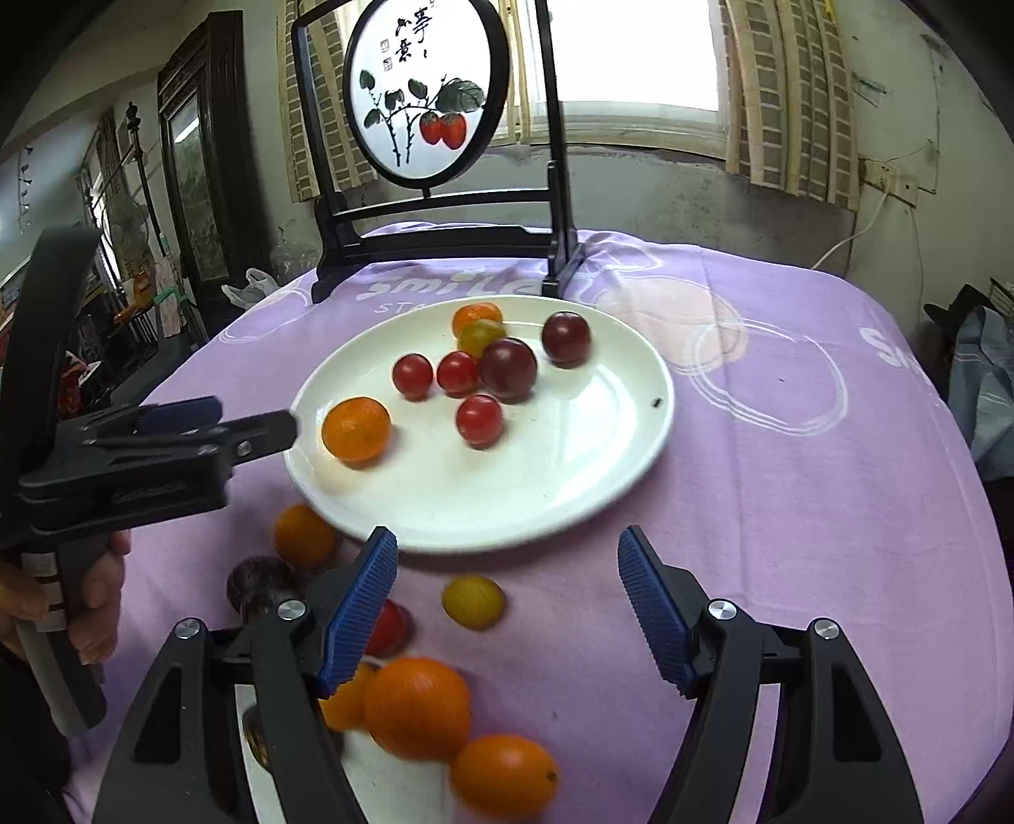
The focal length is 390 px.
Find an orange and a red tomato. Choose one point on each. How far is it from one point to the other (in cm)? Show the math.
Orange: at (417, 699), depth ≈ 11.0 cm
Red tomato: at (413, 373), depth ≈ 27.2 cm
Gap in the image plane ≈ 13.9 cm
Depth gap = 27.2 - 11.0 = 16.2 cm
Straight-line distance = sqrt(gap in the image plane^2 + depth gap^2) = sqrt(13.9^2 + 16.2^2) = 21.3 cm
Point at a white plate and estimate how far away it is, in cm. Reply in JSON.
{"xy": [593, 424], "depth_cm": 24.4}
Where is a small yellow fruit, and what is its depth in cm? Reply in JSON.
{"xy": [473, 602], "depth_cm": 15.6}
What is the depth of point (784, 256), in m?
0.762
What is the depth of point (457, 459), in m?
0.236
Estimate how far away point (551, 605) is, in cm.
17.0
